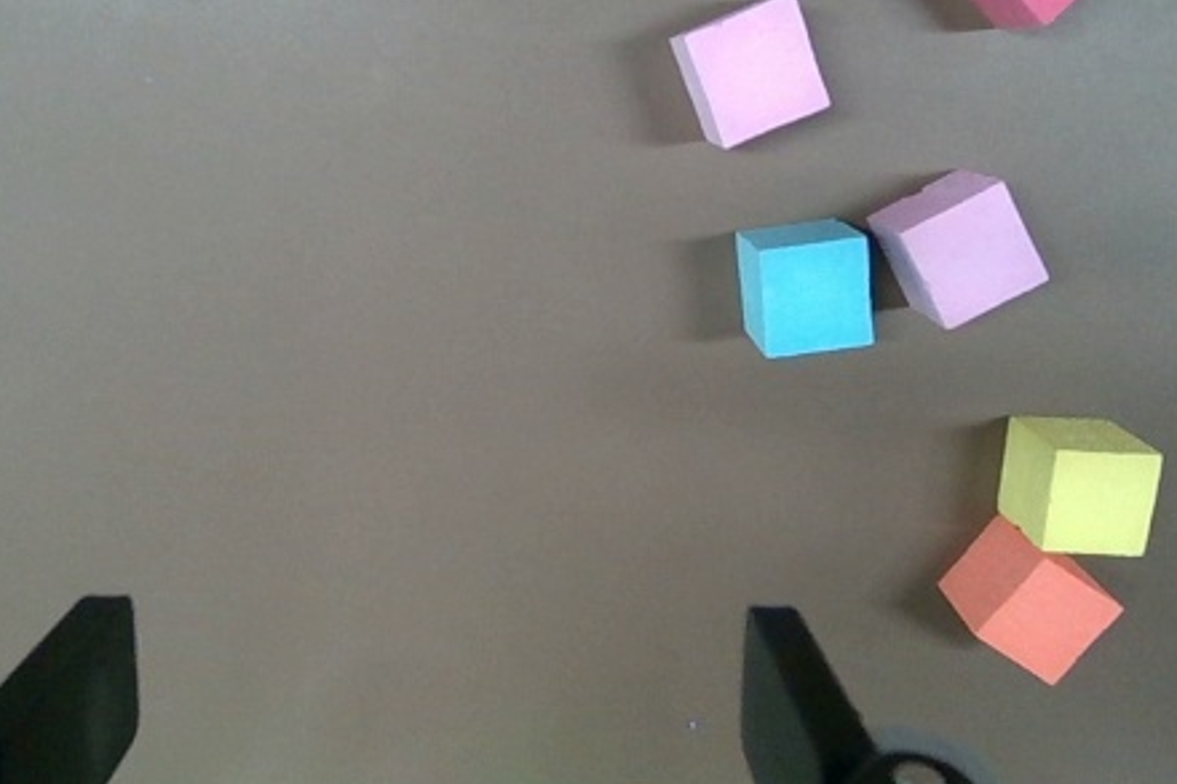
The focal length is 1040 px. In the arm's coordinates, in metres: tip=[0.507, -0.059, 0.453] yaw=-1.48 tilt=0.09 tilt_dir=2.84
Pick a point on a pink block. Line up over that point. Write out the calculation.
Pink block: at (750, 68)
Spot straight below the gripper: (513, 244)
Error right in the picture ≈ 0.125 m
Error up in the picture ≈ 0.098 m
Picture right, in the arm's axes = (cos(yaw), sin(yaw)) = (cos(-1.48), sin(-1.48)) = (0.091, -0.996)
Picture up, in the arm's axes = (-sin(yaw), cos(yaw)) = (0.996, 0.091)
Move = error right × picture right + error up × picture up = 0.125 × (0.091, -0.996) + 0.098 × (0.996, 0.091) = (0.109, -0.116) m
New position = tip + move = (0.507, -0.059) + (0.109, -0.116) = (0.616, -0.175) m
Length of the move = √(0.109² + (-0.116)²) = 0.159 m
Lined up before moving (within 0.02 m)? 0.159 ≥ 0.02, so no
